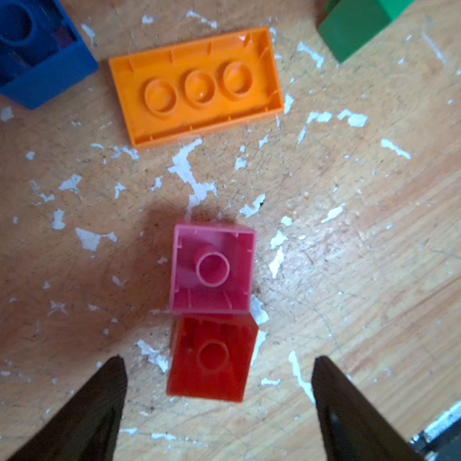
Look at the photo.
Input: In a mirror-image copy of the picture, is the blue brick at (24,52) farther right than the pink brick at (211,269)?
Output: Yes
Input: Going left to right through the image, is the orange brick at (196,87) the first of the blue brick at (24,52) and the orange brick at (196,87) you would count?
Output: No
